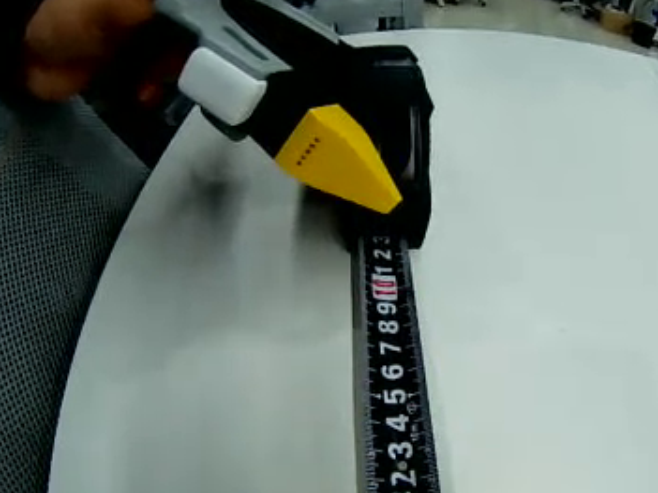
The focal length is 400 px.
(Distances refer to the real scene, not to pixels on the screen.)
The distance separating the spot at pixel (229, 441) and the spot at pixel (546, 12) is roughly 4.761 m.
Depth comparison of the spot at pixel (643, 149) and the spot at pixel (229, 441): the farther is the spot at pixel (643, 149).
The estimated depth of the spot at pixel (653, 51) from the camera is 2.700 m.
Comparing the spot at pixel (70, 235) with the spot at pixel (516, 278), the nearer to the camera is the spot at pixel (516, 278).
Of the spot at pixel (576, 402) and the spot at pixel (546, 12), the camera is closer to the spot at pixel (576, 402).
The distance from the spot at pixel (70, 235) to the spot at pixel (653, 51) is 4.655 m.
